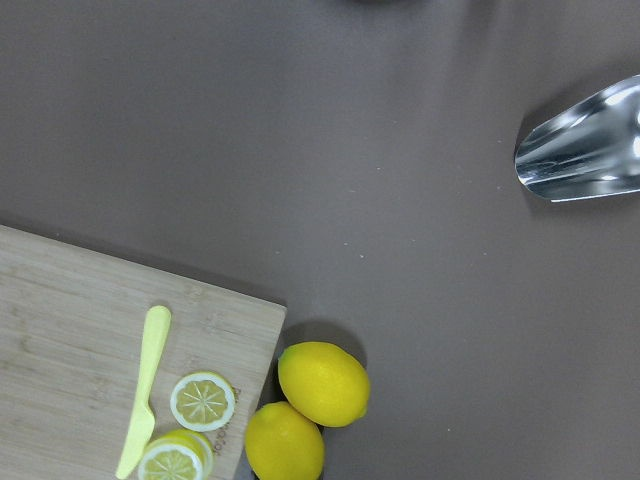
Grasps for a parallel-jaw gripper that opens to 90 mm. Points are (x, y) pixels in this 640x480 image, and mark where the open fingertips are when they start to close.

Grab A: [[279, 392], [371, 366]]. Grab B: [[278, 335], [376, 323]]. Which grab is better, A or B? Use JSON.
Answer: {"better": "A", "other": "slips"}

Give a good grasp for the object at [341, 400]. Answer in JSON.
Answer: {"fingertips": [[275, 384], [372, 371]]}

